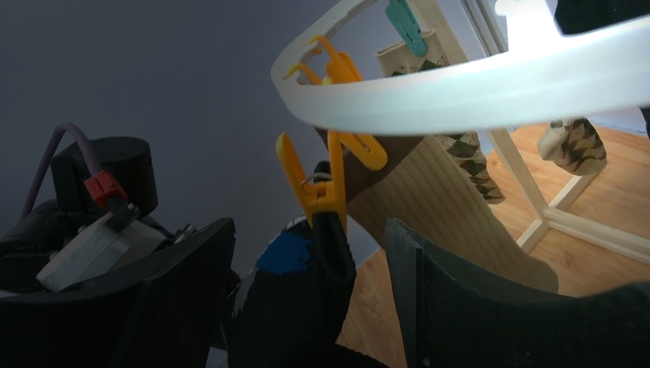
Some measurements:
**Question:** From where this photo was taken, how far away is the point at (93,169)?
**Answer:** 221 millimetres

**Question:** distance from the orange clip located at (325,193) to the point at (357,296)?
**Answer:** 587 millimetres

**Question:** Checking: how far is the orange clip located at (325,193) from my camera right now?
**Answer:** 176 millimetres

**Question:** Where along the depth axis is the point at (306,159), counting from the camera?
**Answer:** 697 millimetres

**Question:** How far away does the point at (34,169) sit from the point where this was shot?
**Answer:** 570 millimetres

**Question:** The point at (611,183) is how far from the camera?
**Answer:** 527 millimetres

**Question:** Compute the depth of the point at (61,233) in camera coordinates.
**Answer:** 286 millimetres

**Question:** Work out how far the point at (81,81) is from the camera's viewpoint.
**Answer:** 540 millimetres

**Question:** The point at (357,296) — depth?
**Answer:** 710 millimetres

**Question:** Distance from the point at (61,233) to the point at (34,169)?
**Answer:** 402 millimetres

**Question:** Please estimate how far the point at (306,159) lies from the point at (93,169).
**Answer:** 492 millimetres

